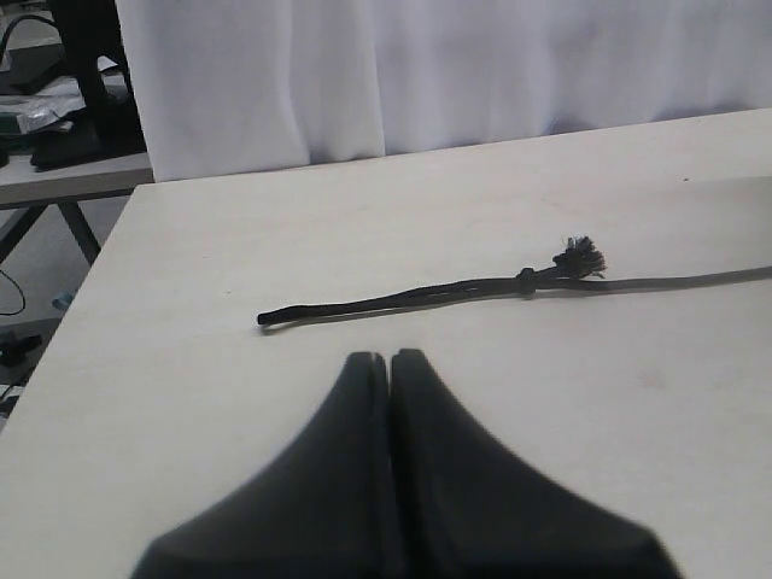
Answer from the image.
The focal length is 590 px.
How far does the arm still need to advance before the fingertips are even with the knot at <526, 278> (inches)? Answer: 12.6 inches
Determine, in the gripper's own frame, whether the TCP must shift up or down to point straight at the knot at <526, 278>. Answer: Down
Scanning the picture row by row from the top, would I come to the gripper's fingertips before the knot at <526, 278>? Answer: No
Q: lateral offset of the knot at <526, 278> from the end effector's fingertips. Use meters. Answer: Right by 0.107 meters
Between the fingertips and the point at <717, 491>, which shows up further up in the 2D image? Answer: The fingertips
